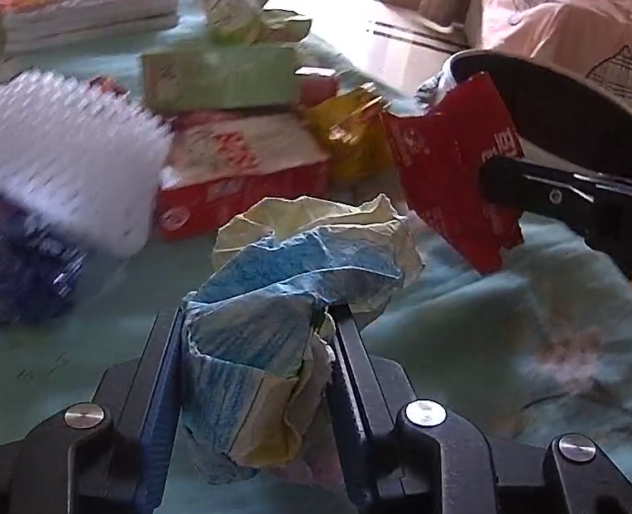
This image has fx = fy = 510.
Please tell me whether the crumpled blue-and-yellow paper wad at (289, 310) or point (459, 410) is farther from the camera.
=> Point (459, 410).
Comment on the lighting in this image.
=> Dim and uneven, brighter at the top
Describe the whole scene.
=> A black gripper holds a crumpled piece of paper above a surface covered with pale green cloth. Behind it are boxes, shiny wrappers and a white spiky object, while another black gripper on the right holds a piece of red packaging near a dark round container.
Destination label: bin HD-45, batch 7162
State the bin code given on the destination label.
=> The bin code on the label is HD-45.
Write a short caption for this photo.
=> Robot grippers pick up crumpled paper and packaging from a cluttered cloth-covered surface.
